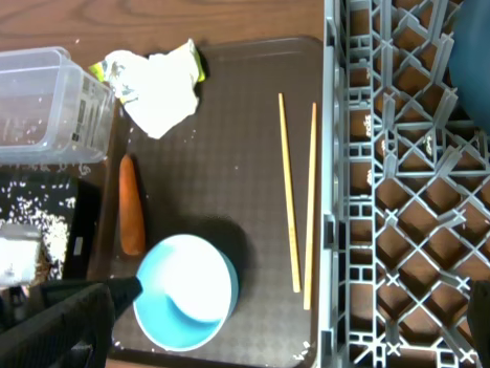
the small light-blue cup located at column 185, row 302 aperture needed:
4.6 in
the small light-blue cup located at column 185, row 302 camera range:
16.0 in
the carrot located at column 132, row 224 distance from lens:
16.7 in
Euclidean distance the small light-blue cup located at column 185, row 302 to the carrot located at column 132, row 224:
4.6 in
